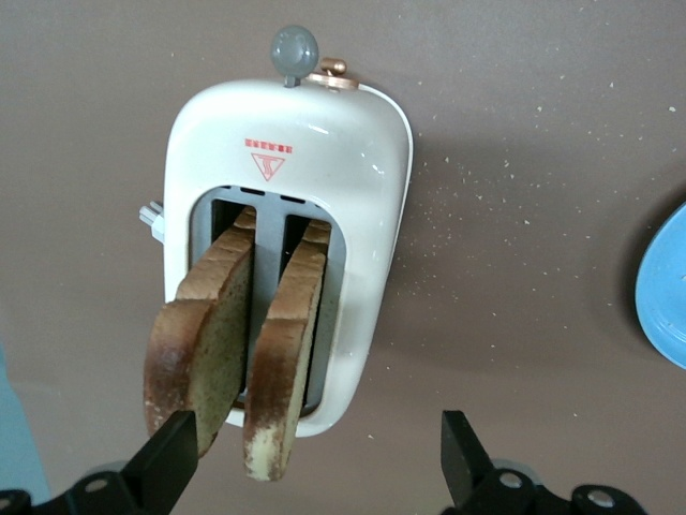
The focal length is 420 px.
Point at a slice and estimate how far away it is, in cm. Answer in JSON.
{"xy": [277, 380], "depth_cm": 16.9}
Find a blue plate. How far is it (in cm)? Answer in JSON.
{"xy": [660, 283], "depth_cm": 34.7}
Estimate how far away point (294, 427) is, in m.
0.210
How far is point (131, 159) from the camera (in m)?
0.393
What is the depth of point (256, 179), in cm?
21.0
